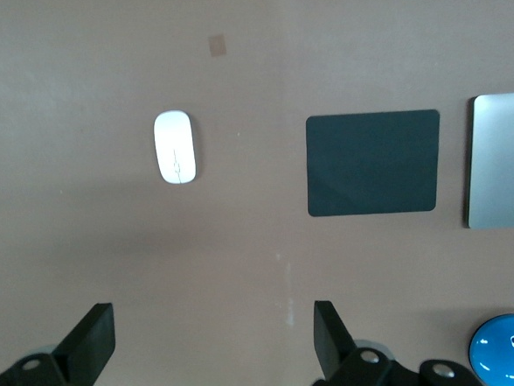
What planar move lines the claw up with the white mouse near (173, 125), no forward motion?
Answer: 89 millimetres left, 114 millimetres up
